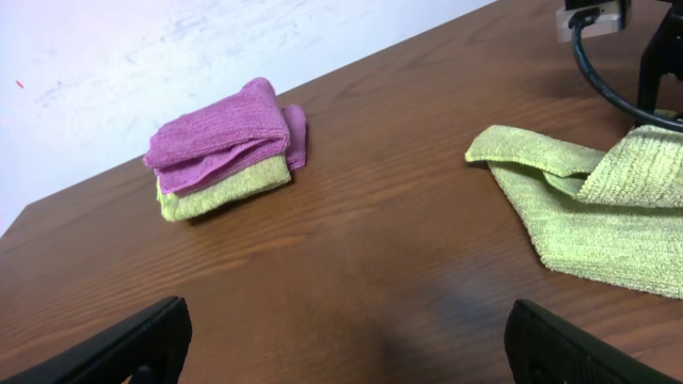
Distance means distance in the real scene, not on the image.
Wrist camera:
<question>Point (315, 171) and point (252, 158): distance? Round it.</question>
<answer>3 inches</answer>
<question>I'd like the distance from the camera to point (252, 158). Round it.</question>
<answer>15 inches</answer>
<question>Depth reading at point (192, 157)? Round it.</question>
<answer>14 inches</answer>
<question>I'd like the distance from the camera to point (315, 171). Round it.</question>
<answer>16 inches</answer>
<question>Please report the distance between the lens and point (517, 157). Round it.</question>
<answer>11 inches</answer>
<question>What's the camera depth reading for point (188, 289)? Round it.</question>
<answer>13 inches</answer>
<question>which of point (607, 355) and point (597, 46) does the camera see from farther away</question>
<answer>point (597, 46)</answer>
